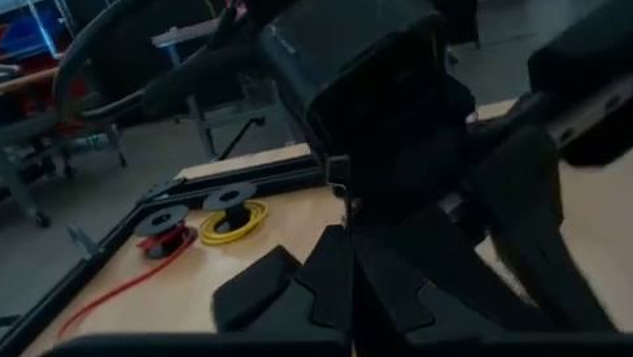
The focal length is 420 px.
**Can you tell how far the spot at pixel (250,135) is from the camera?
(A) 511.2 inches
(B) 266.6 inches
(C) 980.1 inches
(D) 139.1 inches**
(D)

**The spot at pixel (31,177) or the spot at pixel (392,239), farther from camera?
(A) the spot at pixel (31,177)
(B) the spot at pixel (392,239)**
(A)

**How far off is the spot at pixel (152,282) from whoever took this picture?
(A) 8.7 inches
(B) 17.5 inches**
(B)

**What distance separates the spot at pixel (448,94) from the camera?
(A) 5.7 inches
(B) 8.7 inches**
(A)

